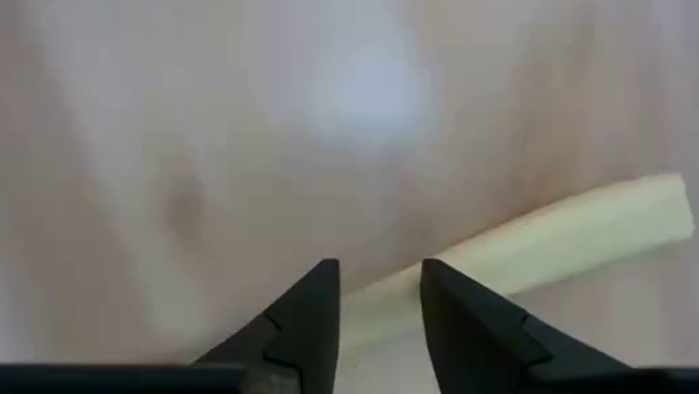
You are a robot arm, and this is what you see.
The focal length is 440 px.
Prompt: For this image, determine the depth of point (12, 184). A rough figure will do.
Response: Depth: 11 cm.

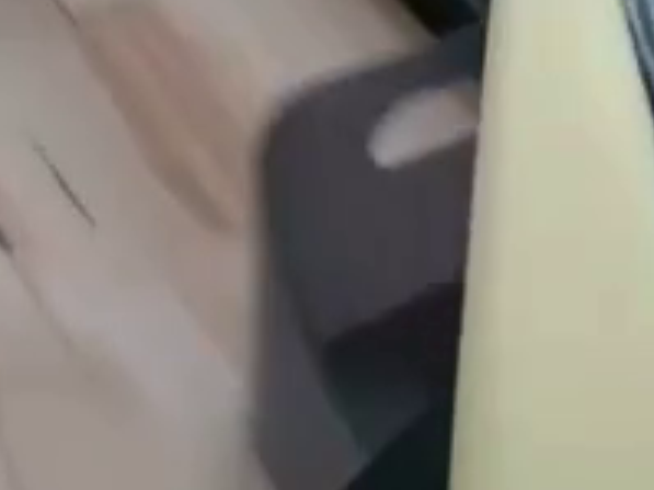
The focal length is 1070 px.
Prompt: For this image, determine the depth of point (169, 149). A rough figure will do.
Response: Depth: 29 cm.

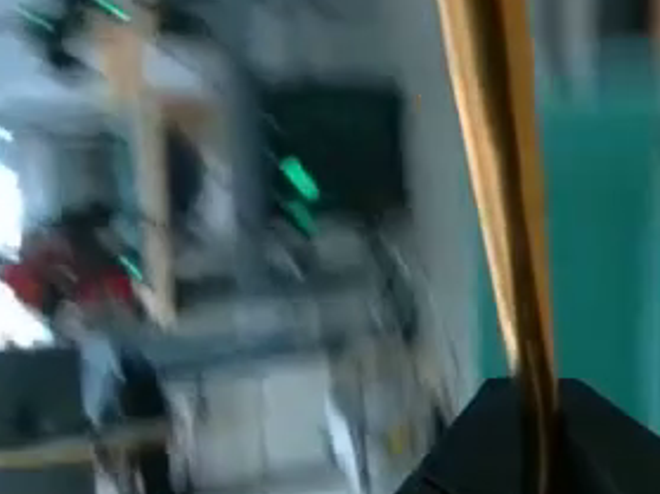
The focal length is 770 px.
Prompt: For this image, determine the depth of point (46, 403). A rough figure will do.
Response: Depth: 281 cm.

